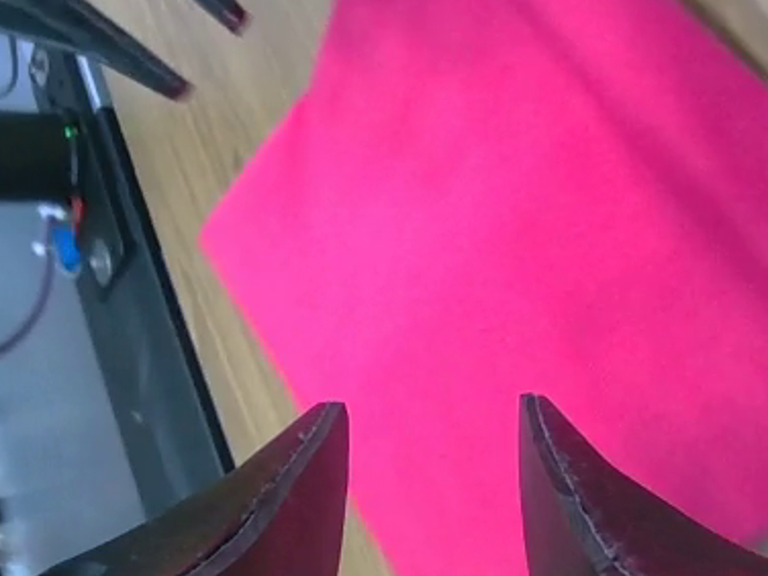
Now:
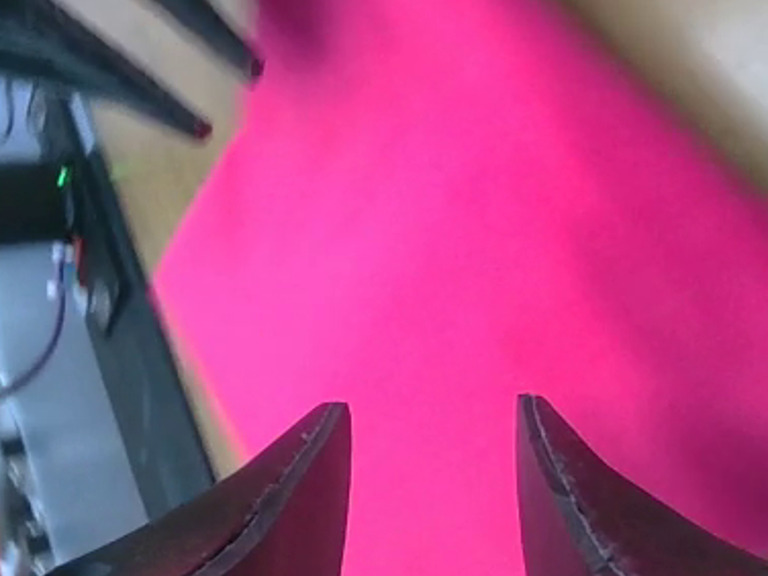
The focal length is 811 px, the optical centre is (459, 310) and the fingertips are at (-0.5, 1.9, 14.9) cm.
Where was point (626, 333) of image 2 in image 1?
[717, 291]
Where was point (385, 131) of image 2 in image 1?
[469, 97]
